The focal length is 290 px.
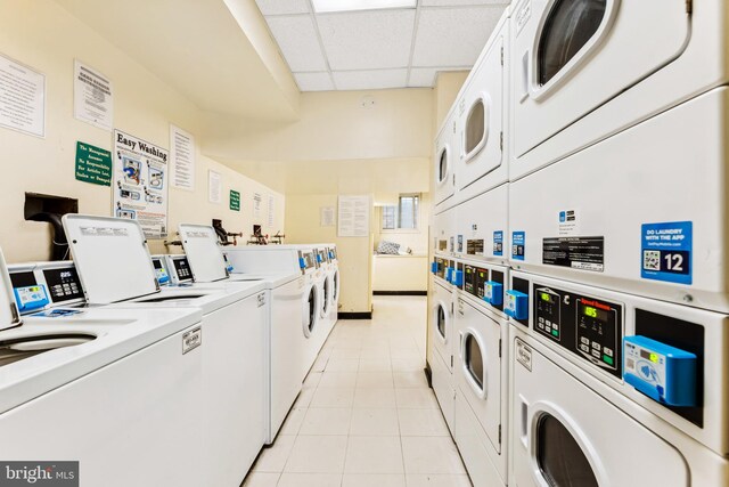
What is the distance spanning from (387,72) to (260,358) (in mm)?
2343

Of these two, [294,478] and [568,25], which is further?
[294,478]

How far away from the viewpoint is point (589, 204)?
606 mm

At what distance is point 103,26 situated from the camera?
1.49 meters

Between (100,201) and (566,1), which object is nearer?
(566,1)

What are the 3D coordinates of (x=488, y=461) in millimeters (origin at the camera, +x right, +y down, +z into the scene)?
(484, 852, 1122)

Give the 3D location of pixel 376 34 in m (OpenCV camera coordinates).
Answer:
(0.08, -1.43, 1.97)

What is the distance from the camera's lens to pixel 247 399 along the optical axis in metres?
1.35

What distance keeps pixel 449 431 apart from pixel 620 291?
1632 millimetres

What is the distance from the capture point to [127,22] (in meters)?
1.46

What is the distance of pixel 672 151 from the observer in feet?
1.43

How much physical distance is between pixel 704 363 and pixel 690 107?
0.36 meters

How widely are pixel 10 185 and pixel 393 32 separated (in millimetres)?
2178

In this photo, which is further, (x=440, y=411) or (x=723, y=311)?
(x=440, y=411)

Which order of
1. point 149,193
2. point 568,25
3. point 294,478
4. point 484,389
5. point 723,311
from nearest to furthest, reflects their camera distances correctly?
1. point 723,311
2. point 568,25
3. point 484,389
4. point 294,478
5. point 149,193

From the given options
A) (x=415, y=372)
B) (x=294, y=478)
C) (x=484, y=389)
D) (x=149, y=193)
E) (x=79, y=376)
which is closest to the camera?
(x=79, y=376)

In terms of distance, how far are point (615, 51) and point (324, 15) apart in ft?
5.98

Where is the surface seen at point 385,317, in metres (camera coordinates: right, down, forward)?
(0.33, 1.16, 4.48)

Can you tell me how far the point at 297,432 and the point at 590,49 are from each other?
2.12m

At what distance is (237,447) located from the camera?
126 centimetres

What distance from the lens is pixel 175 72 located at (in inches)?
75.2

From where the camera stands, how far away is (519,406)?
0.90m

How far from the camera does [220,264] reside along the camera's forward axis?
6.62ft
